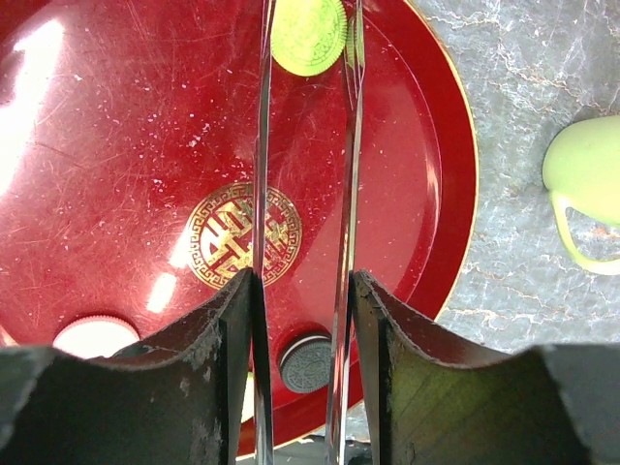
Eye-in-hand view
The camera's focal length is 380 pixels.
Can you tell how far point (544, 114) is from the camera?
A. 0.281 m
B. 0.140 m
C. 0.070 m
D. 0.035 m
A

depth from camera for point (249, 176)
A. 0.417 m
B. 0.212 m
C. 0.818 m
B

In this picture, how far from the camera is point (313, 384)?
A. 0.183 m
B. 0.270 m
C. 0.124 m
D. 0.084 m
B

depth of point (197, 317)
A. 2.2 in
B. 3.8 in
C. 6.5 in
B

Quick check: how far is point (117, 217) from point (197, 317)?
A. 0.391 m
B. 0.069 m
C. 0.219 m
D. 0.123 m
D

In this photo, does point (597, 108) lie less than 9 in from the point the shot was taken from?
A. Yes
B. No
B

